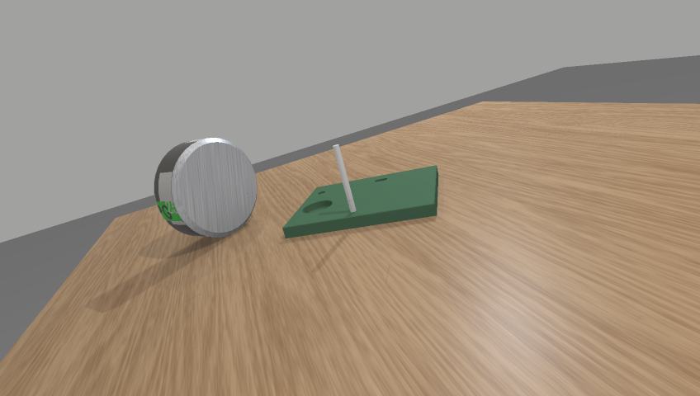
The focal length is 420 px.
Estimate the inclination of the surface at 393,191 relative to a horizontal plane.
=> 0 degrees
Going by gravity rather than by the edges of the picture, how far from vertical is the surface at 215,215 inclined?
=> 0 degrees
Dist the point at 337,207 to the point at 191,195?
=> 5 inches
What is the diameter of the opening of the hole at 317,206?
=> 1 inch
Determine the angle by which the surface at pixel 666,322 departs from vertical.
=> 90 degrees
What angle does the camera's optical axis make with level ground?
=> 18 degrees
